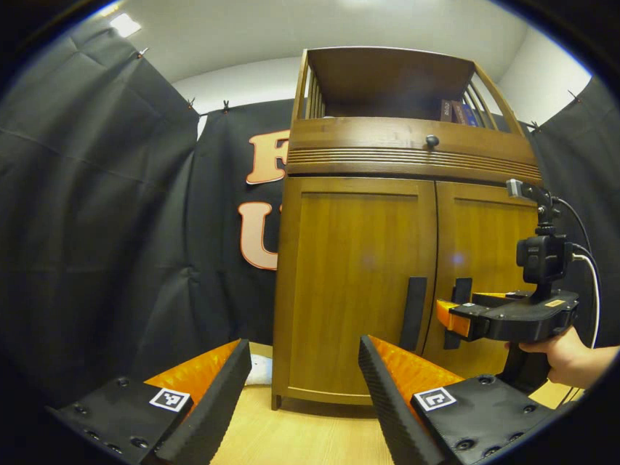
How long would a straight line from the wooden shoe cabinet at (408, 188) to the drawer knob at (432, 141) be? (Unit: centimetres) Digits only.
12.3

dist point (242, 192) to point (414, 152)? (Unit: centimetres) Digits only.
80.4

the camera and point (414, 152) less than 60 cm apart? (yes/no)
yes

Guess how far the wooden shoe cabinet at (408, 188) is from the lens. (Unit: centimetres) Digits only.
38.4

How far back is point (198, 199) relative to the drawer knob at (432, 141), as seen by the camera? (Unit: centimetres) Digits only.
63.8

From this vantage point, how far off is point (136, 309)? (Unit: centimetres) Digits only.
67.7

